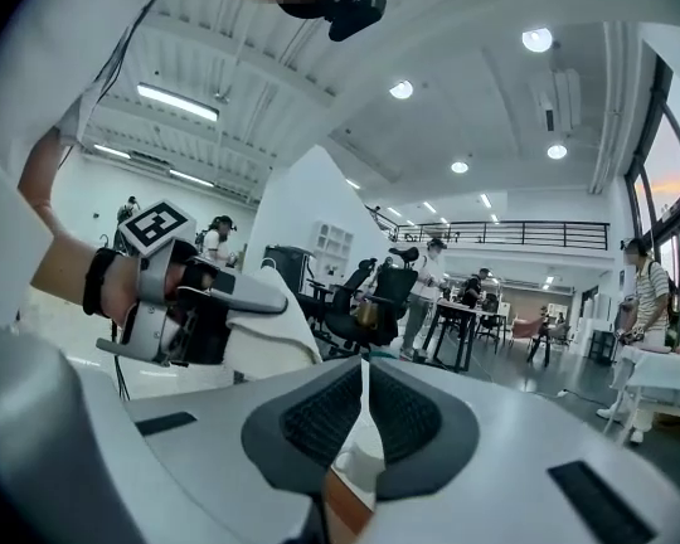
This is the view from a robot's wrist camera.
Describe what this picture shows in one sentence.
A wide-angle view past a gripper's jaws shows a gripper device worn on someone's arm next to a white cloth, in a bright, high-ceilinged workspace with office chairs, tables and several people in the background.
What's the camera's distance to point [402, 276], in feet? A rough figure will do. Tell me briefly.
Roughly 6 ft.
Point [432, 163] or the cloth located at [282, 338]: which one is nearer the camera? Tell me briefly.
That would be the cloth located at [282, 338].
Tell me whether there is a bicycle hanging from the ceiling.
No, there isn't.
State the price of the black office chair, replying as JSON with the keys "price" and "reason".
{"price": null, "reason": "The photo doesn't show what the chair costs, so I can't tell."}
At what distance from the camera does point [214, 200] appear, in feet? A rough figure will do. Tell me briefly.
Looks like 17 ft.
